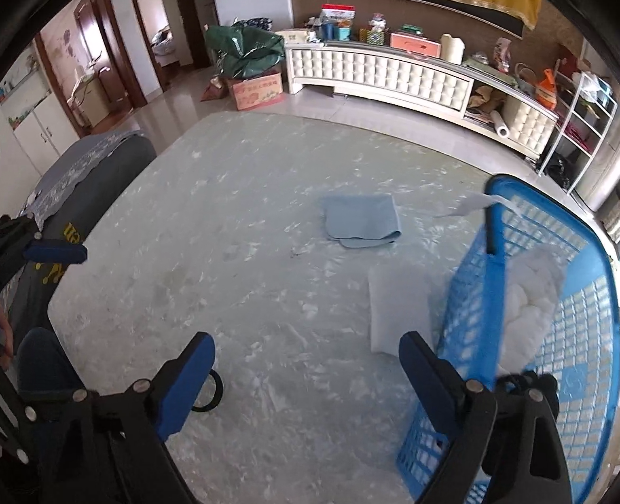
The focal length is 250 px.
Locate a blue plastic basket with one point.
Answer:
(548, 314)

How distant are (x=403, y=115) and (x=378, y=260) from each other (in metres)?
1.346

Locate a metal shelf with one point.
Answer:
[580, 111]

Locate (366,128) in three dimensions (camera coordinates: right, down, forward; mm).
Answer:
(293, -647, 1148)

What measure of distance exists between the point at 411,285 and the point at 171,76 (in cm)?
360.8

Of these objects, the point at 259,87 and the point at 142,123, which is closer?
the point at 259,87

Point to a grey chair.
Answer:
(95,176)

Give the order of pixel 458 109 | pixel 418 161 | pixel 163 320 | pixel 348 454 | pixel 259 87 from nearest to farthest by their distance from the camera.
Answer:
1. pixel 348 454
2. pixel 163 320
3. pixel 418 161
4. pixel 458 109
5. pixel 259 87

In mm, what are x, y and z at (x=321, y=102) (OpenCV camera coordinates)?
(74, -931, 1331)

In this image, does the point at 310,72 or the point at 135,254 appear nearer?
the point at 135,254

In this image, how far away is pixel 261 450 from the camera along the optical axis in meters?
0.163

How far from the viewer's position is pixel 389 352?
20.7 cm

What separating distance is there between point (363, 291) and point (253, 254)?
127 millimetres

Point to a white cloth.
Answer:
[528, 289]

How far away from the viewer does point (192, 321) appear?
0.233 metres

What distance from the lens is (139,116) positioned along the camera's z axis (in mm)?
1741

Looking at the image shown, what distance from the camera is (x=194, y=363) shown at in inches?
3.29

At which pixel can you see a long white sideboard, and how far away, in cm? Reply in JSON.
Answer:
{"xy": [386, 75], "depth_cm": 110.4}

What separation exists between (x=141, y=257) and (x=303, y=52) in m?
1.516

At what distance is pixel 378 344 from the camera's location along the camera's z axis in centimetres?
21.2

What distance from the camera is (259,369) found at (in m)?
0.206

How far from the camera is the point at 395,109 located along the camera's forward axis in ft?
4.122

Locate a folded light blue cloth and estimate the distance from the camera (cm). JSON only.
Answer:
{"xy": [362, 221], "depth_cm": 28.3}
